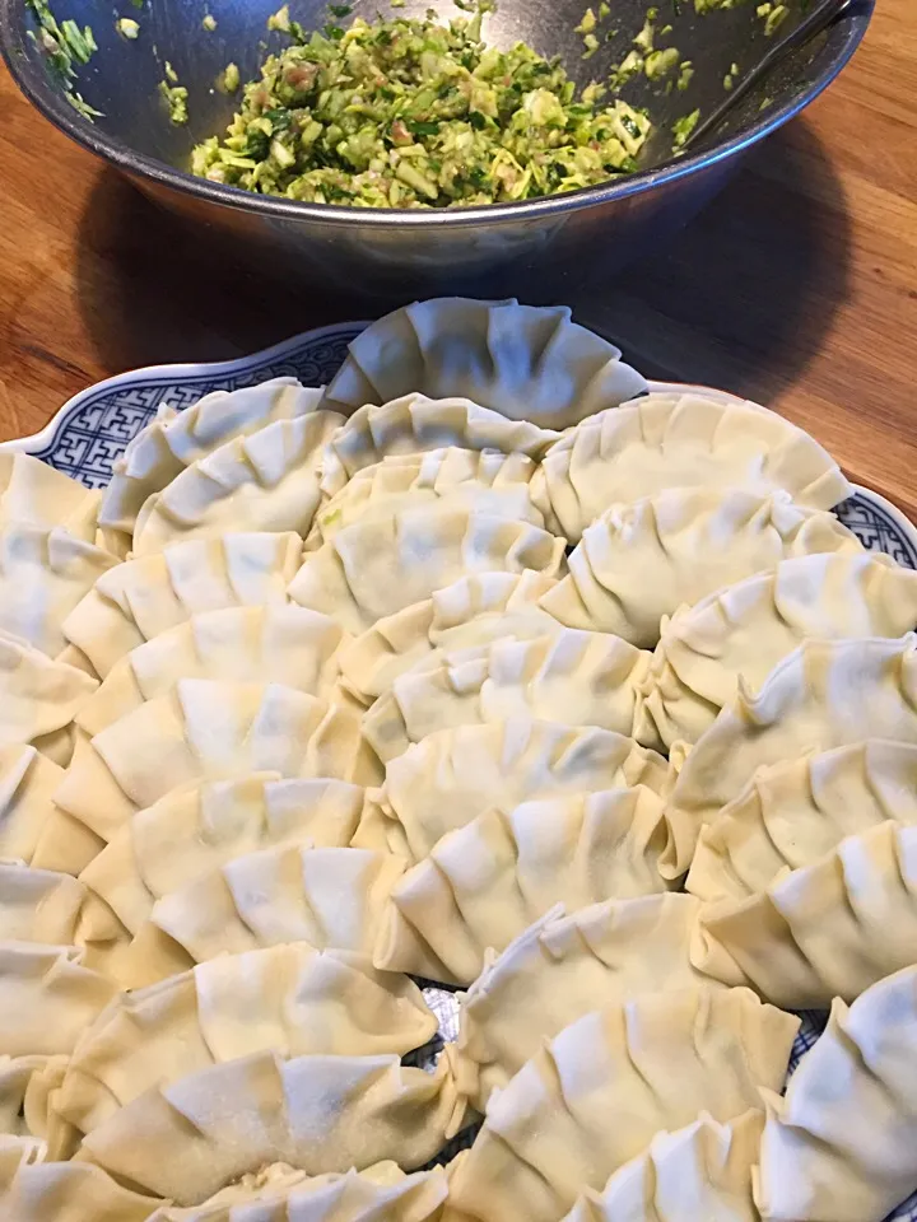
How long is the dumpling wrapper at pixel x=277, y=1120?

0.083 metres

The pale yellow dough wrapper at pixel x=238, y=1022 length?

0.079 metres

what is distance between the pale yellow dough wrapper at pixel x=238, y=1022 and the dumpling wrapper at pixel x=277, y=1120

0.024 metres

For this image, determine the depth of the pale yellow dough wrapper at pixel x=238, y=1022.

0.332 metres

